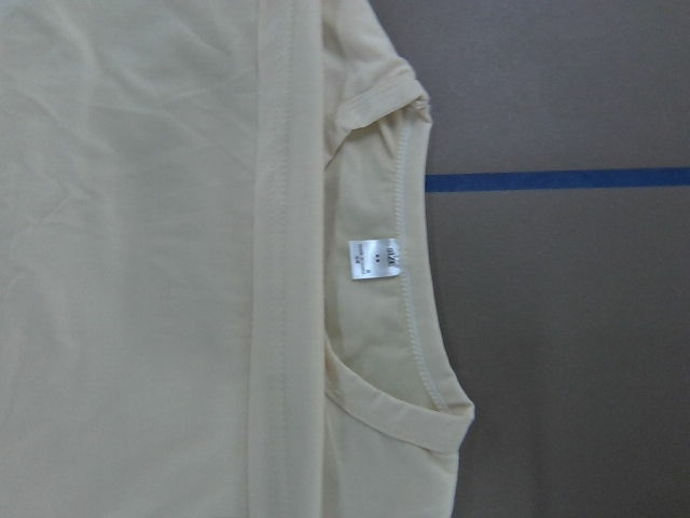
- Work out how far the spot at pixel (317, 435) is from the camera's viewpoint. No need to be exact.
- Looks like 10 inches.
- How far into the scene is the spot at pixel (316, 309), counting from the camera? No need to be exact.
- That's 10 inches.
- What distance is the spot at pixel (481, 351) from the camera at? No need to be exact.
- Approximately 10 inches.
- Estimate the camera's range to the spot at pixel (444, 101). No need to be exact.
- It's 11 inches away.
- Would you say the spot at pixel (494, 288) lies more than 25 inches from where the camera is?
- no
- What's the distance from my viewpoint to the spot at pixel (370, 331)? No need to be exact.
- That's 10 inches.
- At what distance from the camera does the spot at pixel (428, 149) appear? No need to be exact.
- About 11 inches from the camera.
